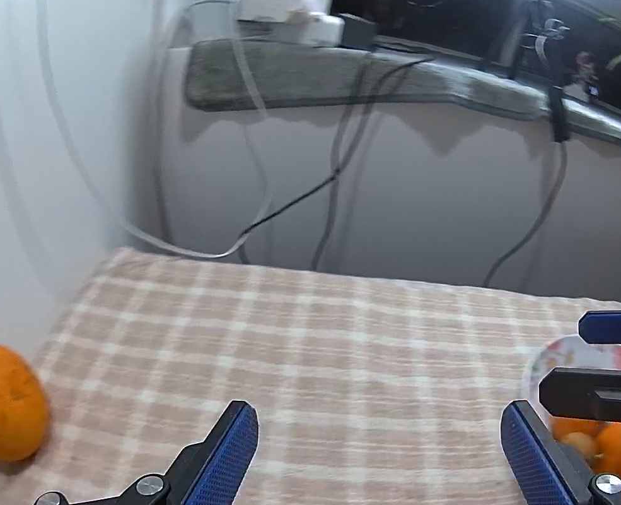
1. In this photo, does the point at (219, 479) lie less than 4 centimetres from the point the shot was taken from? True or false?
false
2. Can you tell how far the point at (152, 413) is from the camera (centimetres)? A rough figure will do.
23 centimetres
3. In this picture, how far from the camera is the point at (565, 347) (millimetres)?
254 millimetres
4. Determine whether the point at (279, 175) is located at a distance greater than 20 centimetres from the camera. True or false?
true
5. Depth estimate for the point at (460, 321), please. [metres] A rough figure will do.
0.32 metres
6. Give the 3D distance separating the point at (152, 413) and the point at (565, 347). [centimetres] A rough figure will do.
31 centimetres
